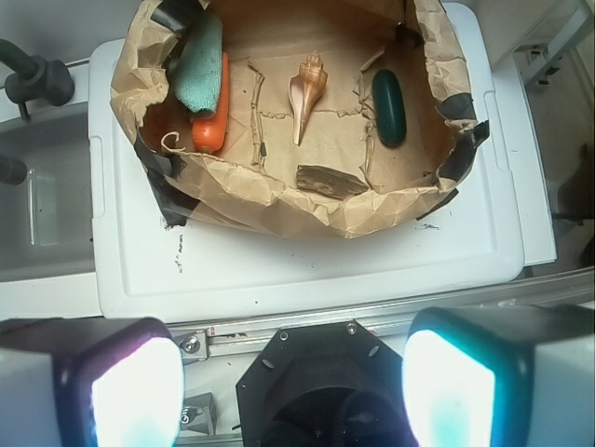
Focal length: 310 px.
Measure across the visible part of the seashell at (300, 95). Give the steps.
Actual size ≈ 2.7 cm
Endpoints: (289, 90), (314, 101)
Apparent size = sqrt((314 - 289)^2 + (101 - 90)^2) = 27 px
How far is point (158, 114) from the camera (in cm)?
21.1
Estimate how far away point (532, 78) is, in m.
0.302
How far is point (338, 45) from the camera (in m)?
0.306
